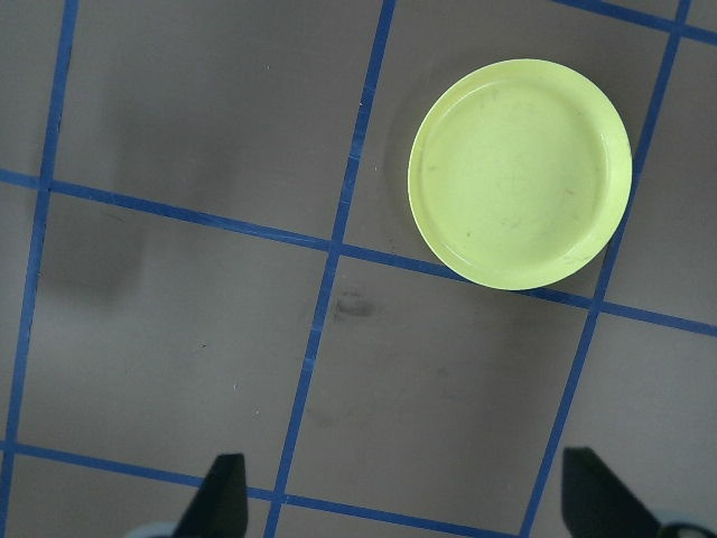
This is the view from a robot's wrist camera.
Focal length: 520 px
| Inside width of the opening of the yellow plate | 18 cm |
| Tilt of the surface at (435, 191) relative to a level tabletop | 3 deg |
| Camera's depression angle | 80 deg |
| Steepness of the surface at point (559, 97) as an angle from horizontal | 23 deg |
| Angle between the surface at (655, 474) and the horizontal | 0 deg |
